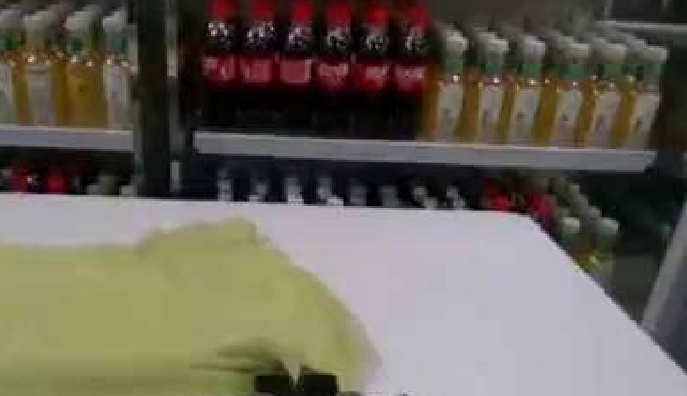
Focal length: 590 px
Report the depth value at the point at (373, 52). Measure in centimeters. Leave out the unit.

111.2

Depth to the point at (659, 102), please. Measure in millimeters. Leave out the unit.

1175

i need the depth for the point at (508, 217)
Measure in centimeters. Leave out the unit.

68.2

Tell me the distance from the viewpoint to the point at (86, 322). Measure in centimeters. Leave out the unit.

39.9

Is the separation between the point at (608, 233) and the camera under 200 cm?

yes

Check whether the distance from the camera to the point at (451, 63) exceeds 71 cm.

yes

